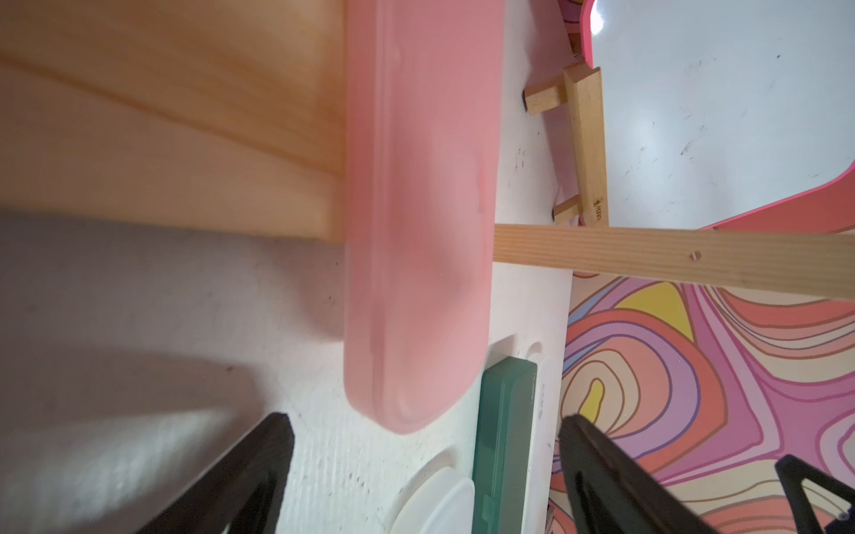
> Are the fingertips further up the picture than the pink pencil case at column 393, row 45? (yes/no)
no
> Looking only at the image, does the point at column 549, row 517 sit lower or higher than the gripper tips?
lower
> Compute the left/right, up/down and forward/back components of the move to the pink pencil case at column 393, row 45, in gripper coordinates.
1.0 cm left, then 10.0 cm up, then 3.3 cm forward
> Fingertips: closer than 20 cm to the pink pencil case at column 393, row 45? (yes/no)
yes
